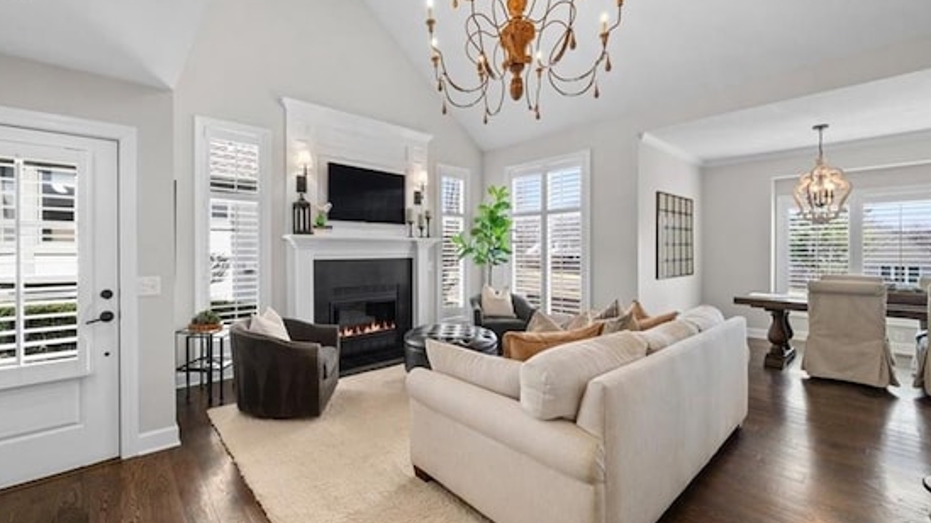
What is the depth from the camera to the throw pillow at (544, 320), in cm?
296.5
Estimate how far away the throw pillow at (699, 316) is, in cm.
274.8
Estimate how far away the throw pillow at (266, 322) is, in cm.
348.4
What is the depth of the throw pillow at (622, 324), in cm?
253.5
